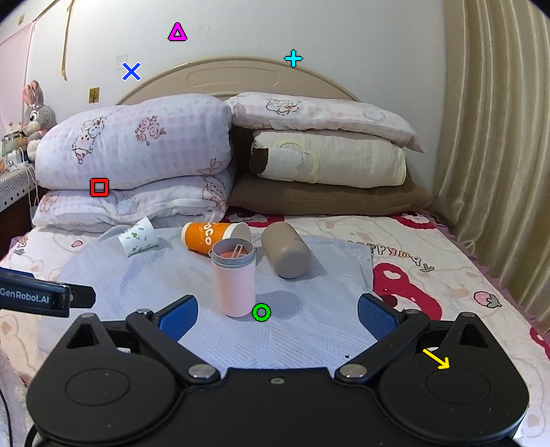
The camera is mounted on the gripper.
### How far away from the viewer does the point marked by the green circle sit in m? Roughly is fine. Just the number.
0.40

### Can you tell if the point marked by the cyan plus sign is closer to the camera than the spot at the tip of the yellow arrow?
no

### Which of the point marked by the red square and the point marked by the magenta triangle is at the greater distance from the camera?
point marked by the magenta triangle

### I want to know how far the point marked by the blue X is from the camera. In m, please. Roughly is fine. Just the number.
0.92

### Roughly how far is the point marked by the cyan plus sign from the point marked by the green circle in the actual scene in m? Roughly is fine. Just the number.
1.10

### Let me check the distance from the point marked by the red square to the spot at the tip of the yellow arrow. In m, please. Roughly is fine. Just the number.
0.78

